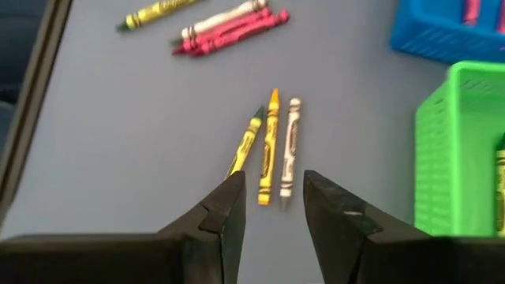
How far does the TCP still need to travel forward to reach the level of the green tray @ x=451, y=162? Roughly 3.7 cm ahead of the tips.
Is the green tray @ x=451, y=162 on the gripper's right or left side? That's right.
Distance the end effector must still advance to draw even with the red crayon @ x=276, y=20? About 14.2 cm along the axis.
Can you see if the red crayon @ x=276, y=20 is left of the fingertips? no
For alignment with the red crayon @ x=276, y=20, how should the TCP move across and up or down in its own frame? Shift 1.0 cm to the right and 7.6 cm up.
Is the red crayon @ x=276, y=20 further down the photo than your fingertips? No.
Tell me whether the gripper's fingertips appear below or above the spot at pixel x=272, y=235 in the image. In the image, the gripper's fingertips are above the spot at pixel x=272, y=235.
